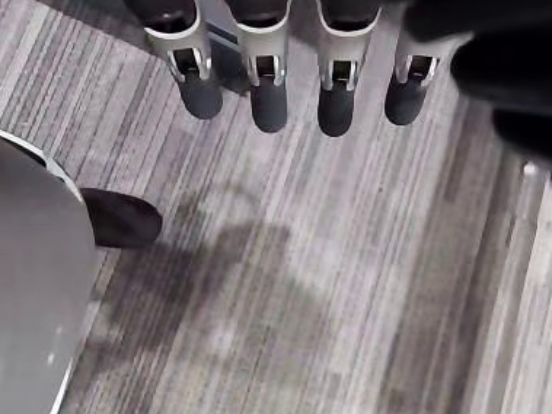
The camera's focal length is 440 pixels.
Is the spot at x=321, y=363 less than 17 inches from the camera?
no
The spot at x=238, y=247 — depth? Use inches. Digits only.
23.2
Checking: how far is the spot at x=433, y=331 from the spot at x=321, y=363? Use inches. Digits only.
7.2
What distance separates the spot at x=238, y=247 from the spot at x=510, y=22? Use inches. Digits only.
21.3
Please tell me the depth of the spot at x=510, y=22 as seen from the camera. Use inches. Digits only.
2.4
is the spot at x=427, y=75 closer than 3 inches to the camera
no
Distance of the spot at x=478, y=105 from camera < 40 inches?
yes
